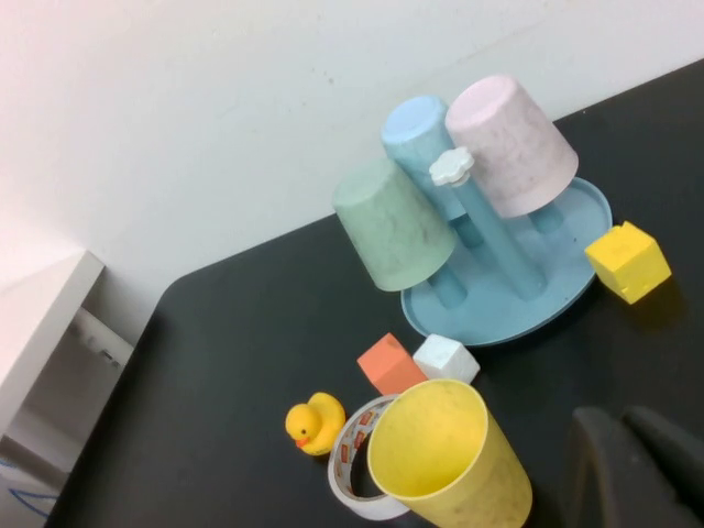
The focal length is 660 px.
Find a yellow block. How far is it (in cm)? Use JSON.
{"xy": [627, 259], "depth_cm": 41.7}
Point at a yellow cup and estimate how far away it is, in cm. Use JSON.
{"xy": [441, 455], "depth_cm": 37.6}
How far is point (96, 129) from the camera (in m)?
0.803
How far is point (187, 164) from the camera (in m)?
0.809
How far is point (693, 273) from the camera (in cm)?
41.7
